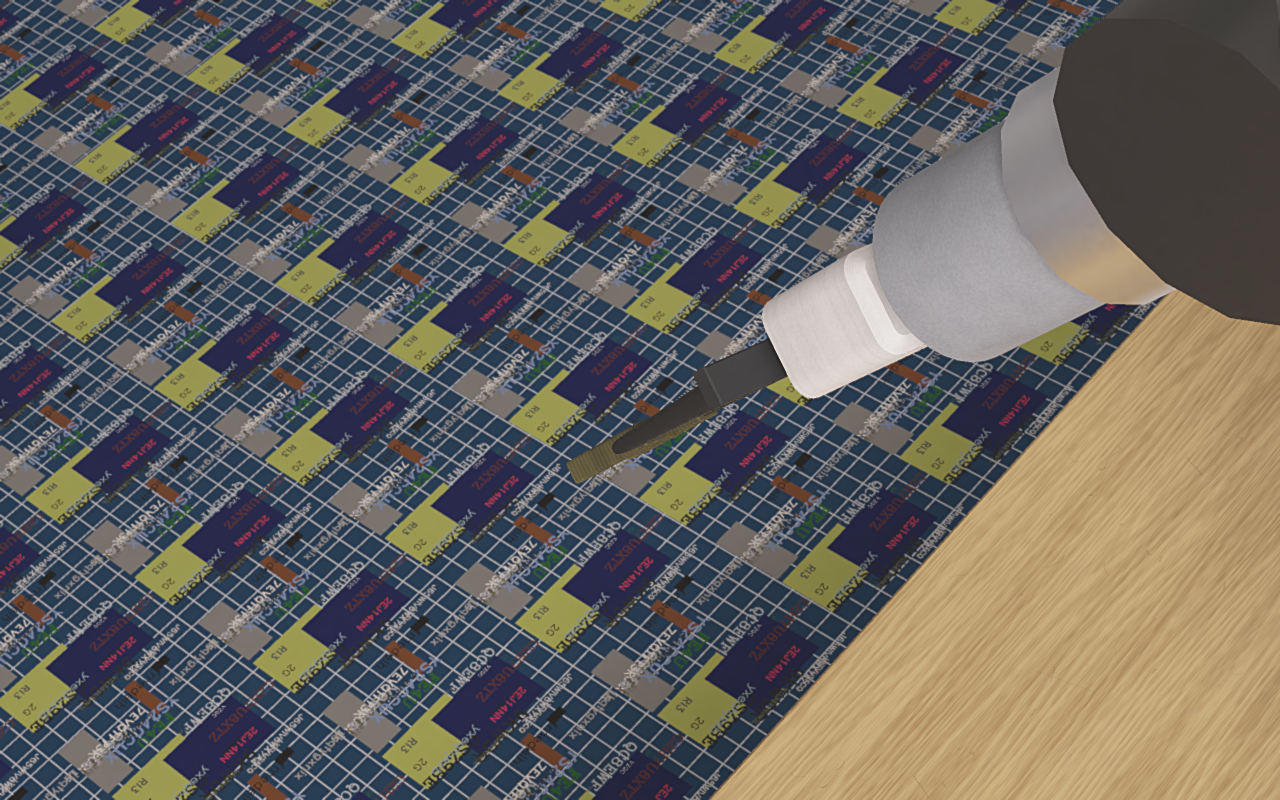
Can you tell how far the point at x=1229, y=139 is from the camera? ~0.47 meters
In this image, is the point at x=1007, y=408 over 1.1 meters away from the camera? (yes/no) Yes
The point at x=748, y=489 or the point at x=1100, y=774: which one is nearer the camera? The point at x=1100, y=774
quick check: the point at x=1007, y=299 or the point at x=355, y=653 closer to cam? The point at x=1007, y=299
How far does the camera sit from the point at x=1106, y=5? ~2.30 meters
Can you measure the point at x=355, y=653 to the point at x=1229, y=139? ~1.53 meters
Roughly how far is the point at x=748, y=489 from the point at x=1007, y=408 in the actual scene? ~0.23 meters
